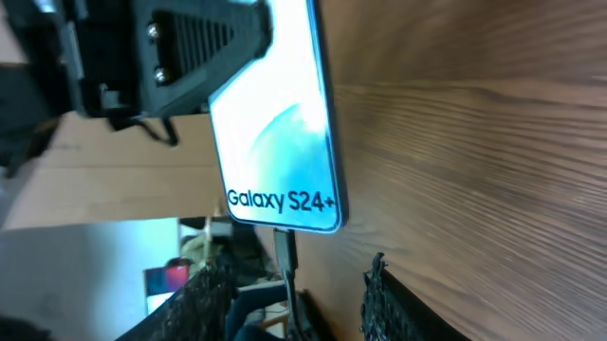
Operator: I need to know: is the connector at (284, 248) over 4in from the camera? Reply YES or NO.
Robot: YES
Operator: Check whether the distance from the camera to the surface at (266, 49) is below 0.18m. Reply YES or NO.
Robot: YES
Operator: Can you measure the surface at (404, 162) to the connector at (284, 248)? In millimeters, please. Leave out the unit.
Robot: 199
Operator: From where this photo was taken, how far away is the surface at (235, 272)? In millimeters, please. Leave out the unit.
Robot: 3051
